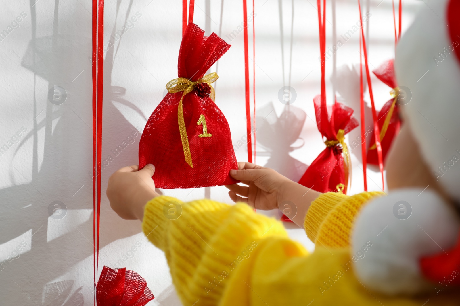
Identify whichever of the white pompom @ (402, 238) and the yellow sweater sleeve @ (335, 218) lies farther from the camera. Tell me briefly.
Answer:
I'd go with the yellow sweater sleeve.
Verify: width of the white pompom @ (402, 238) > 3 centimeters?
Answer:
yep
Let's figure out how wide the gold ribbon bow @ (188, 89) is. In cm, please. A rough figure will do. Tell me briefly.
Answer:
Looks like 6 centimeters.
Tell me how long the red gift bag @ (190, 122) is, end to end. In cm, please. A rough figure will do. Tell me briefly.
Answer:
About 20 centimeters, I think.
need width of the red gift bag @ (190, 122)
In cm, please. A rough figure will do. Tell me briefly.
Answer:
roughly 10 centimeters
